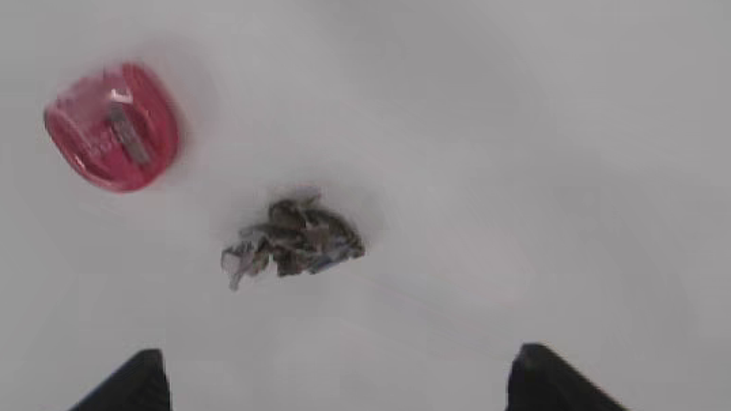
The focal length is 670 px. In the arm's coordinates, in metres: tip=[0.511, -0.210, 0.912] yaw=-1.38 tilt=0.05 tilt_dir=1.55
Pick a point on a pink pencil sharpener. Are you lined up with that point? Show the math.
Pink pencil sharpener: pixel (112, 125)
Spot straight below the gripper: (348, 155)
Error right in the picture ~ -0.077 m
Error up in the picture ~ 0.013 m
Picture right, in the arm's axes = (cos(yaw), sin(yaw)) = (cos(-1.38), sin(-1.38)) = (0.190, -0.982)
Picture up, in the arm's axes = (-sin(yaw), cos(yaw)) = (0.982, 0.190)
Move = error right * picture right + error up * picture up = -0.077 * (0.190, -0.982) + 0.013 * (0.982, 0.190) = (-0.002, 0.078) m
New position = tip + move = (0.511, -0.210) + (-0.002, 0.078) = (0.509, -0.132) m
Distance to move = sqrt((-0.002)**2 + 0.078**2) = 0.078 m
Lined up (within 0.02 m)? 0.078 >= 0.02, so no
